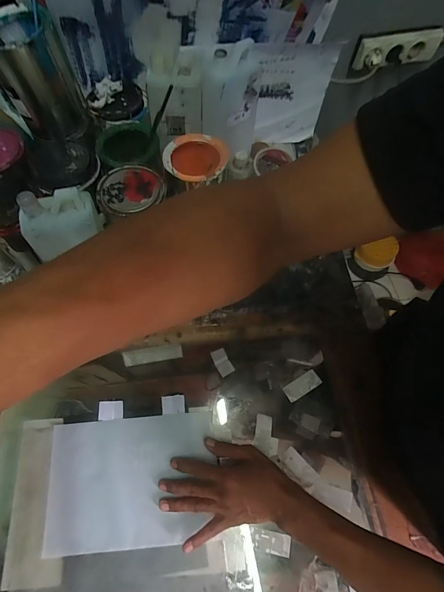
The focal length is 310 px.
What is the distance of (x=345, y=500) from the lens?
0.45 metres

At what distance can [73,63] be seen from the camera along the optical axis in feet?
1.85

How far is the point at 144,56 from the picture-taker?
1.884 ft

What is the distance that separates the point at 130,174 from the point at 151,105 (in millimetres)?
152

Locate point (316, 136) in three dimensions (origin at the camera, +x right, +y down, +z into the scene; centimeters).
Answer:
(23.9, -40.5, 85.4)

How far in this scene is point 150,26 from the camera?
1.737 ft

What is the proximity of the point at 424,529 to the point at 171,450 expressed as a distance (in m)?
0.36

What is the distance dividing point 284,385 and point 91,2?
65.5cm

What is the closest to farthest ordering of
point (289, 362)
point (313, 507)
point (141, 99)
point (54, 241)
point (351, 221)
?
point (351, 221), point (313, 507), point (54, 241), point (289, 362), point (141, 99)

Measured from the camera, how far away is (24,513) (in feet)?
1.38

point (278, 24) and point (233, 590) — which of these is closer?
point (233, 590)

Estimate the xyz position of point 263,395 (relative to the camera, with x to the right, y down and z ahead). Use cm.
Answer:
(6.6, 16.6, 50.9)

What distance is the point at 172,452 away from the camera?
0.46 metres

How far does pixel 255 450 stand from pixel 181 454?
111 mm

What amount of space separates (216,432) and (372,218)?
0.38m

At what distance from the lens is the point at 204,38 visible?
558 mm

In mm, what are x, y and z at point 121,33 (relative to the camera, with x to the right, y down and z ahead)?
(-168, -430, 531)

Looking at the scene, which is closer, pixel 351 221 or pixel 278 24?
pixel 351 221

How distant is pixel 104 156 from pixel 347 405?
1.908 feet

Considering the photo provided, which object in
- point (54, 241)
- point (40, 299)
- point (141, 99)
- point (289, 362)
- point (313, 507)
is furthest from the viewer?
point (141, 99)

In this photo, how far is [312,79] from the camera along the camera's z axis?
0.67m

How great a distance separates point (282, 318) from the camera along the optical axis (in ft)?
1.84
